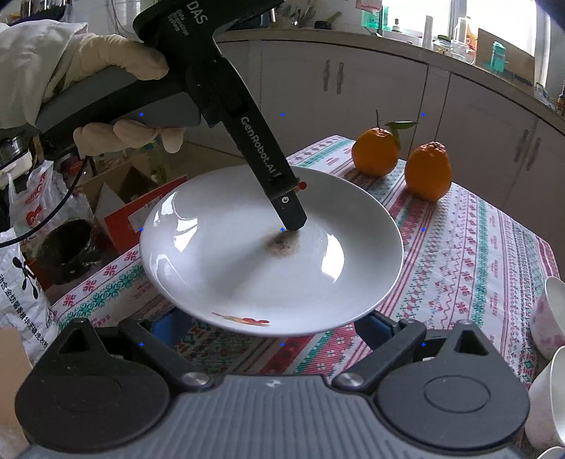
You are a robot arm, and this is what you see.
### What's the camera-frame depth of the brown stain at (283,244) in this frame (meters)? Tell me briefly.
About 0.168 m from the camera.

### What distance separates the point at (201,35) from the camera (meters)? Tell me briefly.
0.104 m or so.

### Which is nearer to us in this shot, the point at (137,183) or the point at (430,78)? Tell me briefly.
That's the point at (430,78).

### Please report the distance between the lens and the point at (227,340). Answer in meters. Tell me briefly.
0.195 m.

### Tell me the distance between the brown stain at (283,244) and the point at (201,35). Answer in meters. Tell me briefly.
approx 0.136 m

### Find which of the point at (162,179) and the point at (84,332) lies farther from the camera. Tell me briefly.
My answer is the point at (162,179).

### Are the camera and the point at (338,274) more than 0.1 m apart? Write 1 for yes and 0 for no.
1

